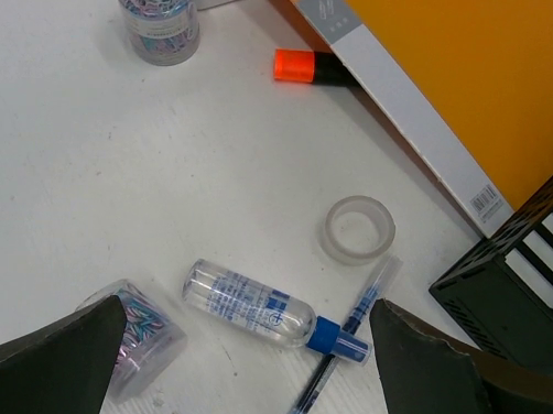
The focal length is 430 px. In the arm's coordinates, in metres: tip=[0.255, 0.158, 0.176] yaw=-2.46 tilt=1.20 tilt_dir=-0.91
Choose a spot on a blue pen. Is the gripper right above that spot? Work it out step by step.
Blue pen: at (315, 387)
Going straight down, the gripper lands at: (240, 354)
Offset right in the picture ~ 0.051 m
Offset up in the picture ~ -0.021 m
Picture right, in the arm's axes = (cos(yaw), sin(yaw)) = (cos(-2.46), sin(-2.46)) = (-0.777, -0.630)
Picture up, in the arm's axes = (-sin(yaw), cos(yaw)) = (0.630, -0.777)
Move = offset right * picture right + offset up * picture up = 0.051 * (-0.777, -0.630) + (-0.021) * (0.630, -0.777) = (-0.053, -0.016) m
Goal = tip + move = (0.255, 0.158) + (-0.053, -0.016) = (0.202, 0.142) m
Distance to move = sqrt((-0.053)**2 + (-0.016)**2) = 0.055 m
Lined up (within 0.02 m)? 0.055 >= 0.02, so no
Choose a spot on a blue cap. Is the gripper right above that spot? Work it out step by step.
Blue cap: at (338, 340)
Going straight down, the gripper lands at: (240, 354)
Offset right in the picture ~ 0.064 m
Offset up in the picture ~ 0.007 m
Picture right, in the arm's axes = (cos(yaw), sin(yaw)) = (cos(-2.46), sin(-2.46)) = (-0.777, -0.630)
Picture up, in the arm's axes = (-sin(yaw), cos(yaw)) = (0.630, -0.777)
Move = offset right * picture right + offset up * picture up = 0.064 * (-0.777, -0.630) + 0.007 * (0.630, -0.777) = (-0.045, -0.046) m
Goal = tip + move = (0.255, 0.158) + (-0.045, -0.046) = (0.210, 0.112) m
Distance to move = sqrt((-0.045)**2 + (-0.046)**2) = 0.064 m
Lined up (within 0.02 m)? 0.064 >= 0.02, so no
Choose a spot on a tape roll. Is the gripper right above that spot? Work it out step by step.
Tape roll: at (357, 227)
Going straight down, the gripper lands at: (240, 354)
Offset right in the picture ~ 0.087 m
Offset up in the picture ~ 0.097 m
Picture right, in the arm's axes = (cos(yaw), sin(yaw)) = (cos(-2.46), sin(-2.46)) = (-0.777, -0.630)
Picture up, in the arm's axes = (-sin(yaw), cos(yaw)) = (0.630, -0.777)
Move = offset right * picture right + offset up * picture up = 0.087 * (-0.777, -0.630) + 0.097 * (0.630, -0.777) = (-0.006, -0.130) m
Goal = tip + move = (0.255, 0.158) + (-0.006, -0.130) = (0.249, 0.028) m
Distance to move = sqrt((-0.006)**2 + (-0.130)**2) = 0.130 m
Lined up (within 0.02 m)? 0.130 >= 0.02, so no
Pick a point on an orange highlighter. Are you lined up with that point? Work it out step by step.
Orange highlighter: at (306, 66)
Going straight down, the gripper lands at: (240, 354)
Offset right in the picture ~ 0.047 m
Offset up in the picture ~ 0.228 m
Picture right, in the arm's axes = (cos(yaw), sin(yaw)) = (cos(-2.46), sin(-2.46)) = (-0.777, -0.630)
Picture up, in the arm's axes = (-sin(yaw), cos(yaw)) = (0.630, -0.777)
Move = offset right * picture right + offset up * picture up = 0.047 * (-0.777, -0.630) + 0.228 * (0.630, -0.777) = (0.107, -0.207) m
Goal = tip + move = (0.255, 0.158) + (0.107, -0.207) = (0.362, -0.049) m
Distance to move = sqrt(0.107**2 + (-0.207)**2) = 0.233 m
Lined up (within 0.02 m)? 0.233 >= 0.02, so no
